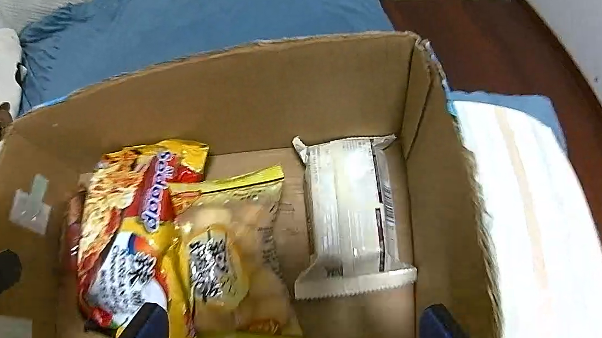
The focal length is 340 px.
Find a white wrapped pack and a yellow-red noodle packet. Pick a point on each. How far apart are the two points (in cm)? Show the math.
White wrapped pack: pixel (350, 215), depth ≈ 20.7 cm
Yellow-red noodle packet: pixel (125, 236), depth ≈ 22.5 cm
Gap in the image plane ≈ 15.7 cm
Depth gap = 22.5 - 20.7 = 1.8 cm
Distance = √(gap in the image plane² + depth gap²) = √(15.7² + 1.8²) = 15.8 cm
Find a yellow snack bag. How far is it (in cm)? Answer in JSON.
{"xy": [235, 269], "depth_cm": 20.2}
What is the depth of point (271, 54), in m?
0.176
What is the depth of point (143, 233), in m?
0.224
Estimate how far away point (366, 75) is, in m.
0.188
